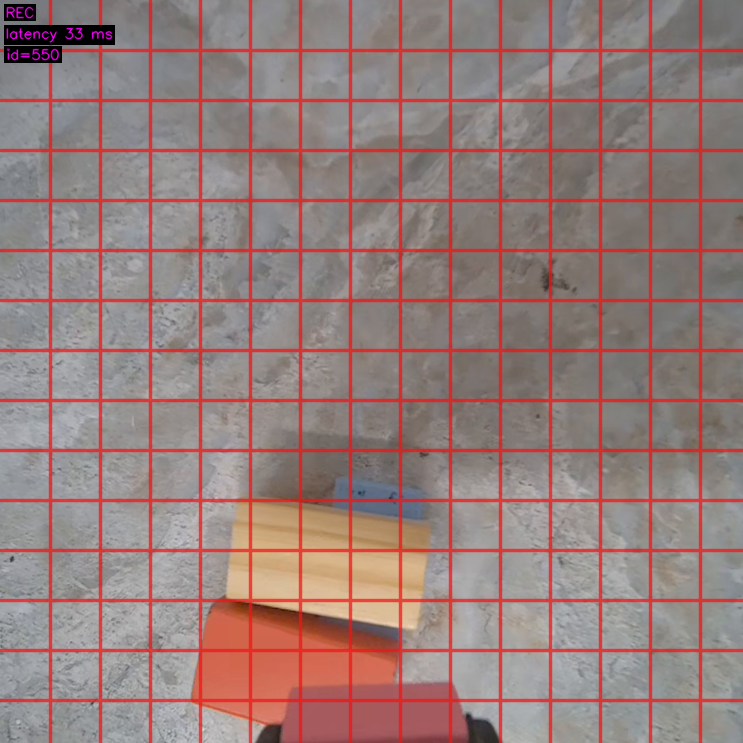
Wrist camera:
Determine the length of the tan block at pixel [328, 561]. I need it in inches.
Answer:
2.3 inches
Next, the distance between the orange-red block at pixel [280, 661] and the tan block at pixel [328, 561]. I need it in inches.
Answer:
1.2 inches
